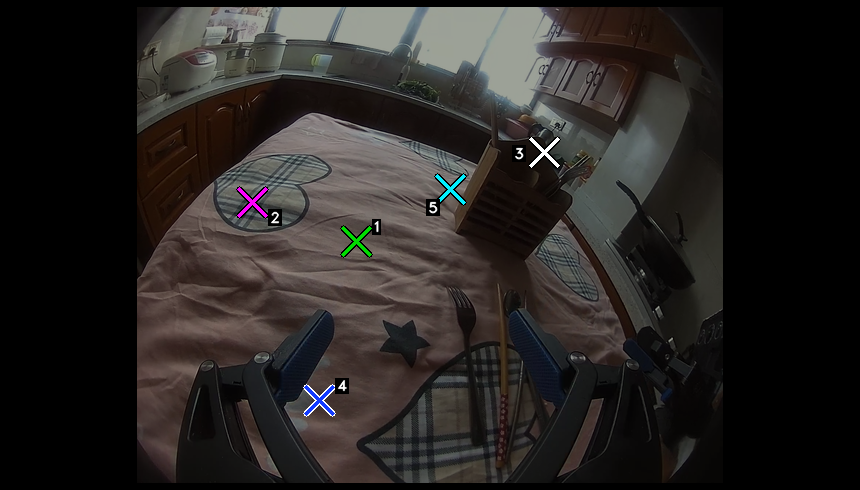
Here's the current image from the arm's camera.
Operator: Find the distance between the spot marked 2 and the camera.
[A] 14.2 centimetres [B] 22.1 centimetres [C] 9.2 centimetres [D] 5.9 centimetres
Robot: [B]
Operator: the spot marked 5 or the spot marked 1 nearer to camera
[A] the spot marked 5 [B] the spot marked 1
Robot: [B]
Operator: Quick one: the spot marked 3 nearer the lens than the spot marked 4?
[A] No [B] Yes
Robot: [A]
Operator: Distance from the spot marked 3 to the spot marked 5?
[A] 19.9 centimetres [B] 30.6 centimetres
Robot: [A]
